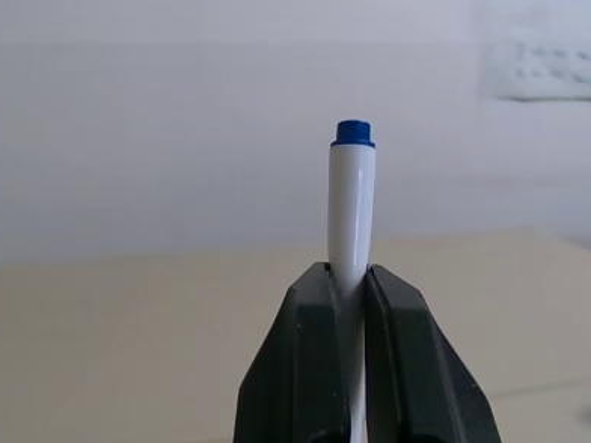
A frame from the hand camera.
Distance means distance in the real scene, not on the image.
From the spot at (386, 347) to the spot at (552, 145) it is 55.6 inches.
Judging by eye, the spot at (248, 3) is 43.3 inches from the camera.
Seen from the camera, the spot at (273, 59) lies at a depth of 44.7 inches.
